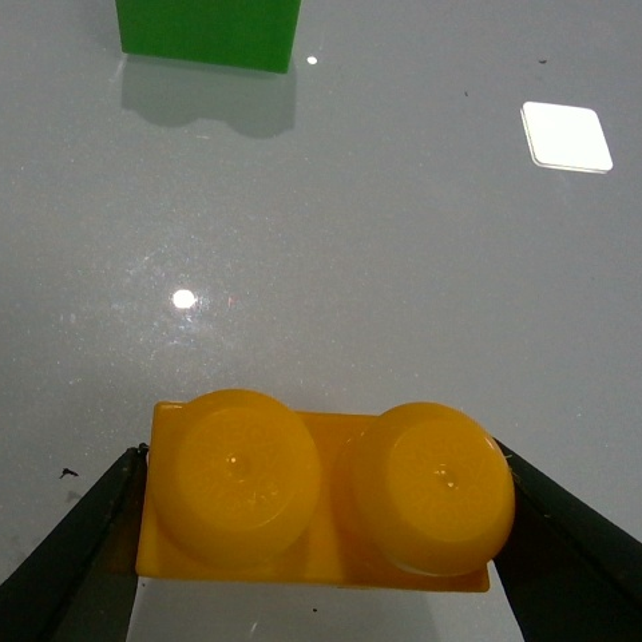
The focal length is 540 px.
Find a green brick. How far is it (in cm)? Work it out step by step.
Position in the image: (207, 30)
Edges: (121, 37), (293, 37)
Size in pixels = 293 - 121 = 172 px
Physical size ≈ 6.2 cm
Depth = focal length · physical size / size in pixels = 540 · 6.2 / 172 = 19.5 cm
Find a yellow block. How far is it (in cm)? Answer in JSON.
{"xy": [324, 494], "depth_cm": 8.7}
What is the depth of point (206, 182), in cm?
17.8
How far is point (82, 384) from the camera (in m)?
0.14
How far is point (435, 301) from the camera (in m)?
0.17
